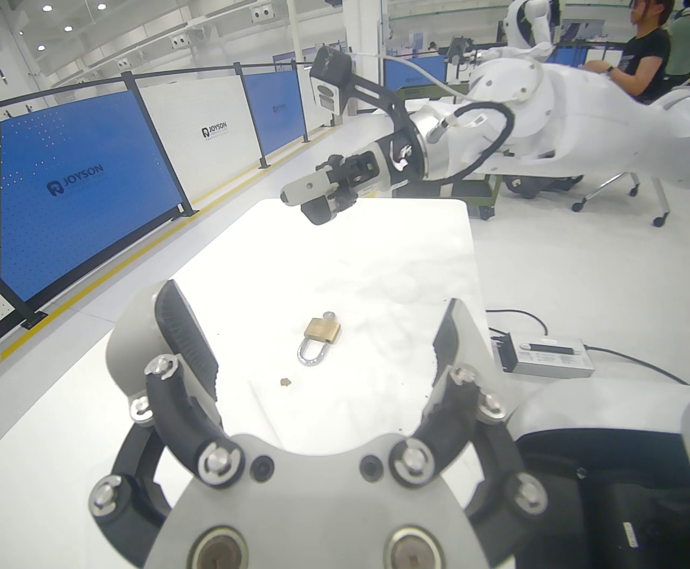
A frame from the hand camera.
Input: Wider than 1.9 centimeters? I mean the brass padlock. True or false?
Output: True
